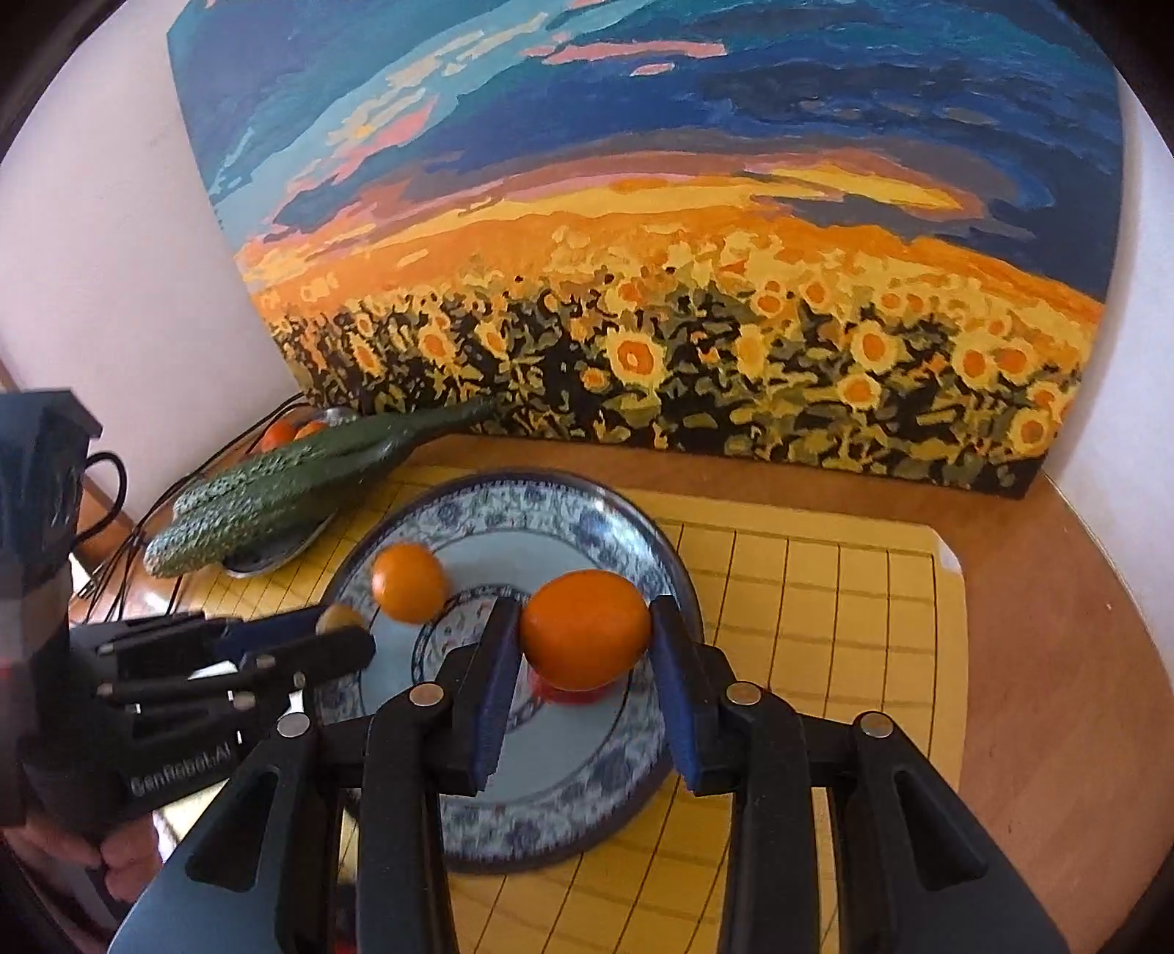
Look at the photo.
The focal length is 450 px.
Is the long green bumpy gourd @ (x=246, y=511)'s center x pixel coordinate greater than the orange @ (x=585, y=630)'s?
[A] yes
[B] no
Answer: B
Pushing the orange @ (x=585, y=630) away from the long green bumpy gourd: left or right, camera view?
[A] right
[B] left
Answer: A
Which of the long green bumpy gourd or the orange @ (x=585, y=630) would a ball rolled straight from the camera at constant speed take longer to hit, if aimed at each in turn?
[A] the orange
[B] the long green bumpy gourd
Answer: B
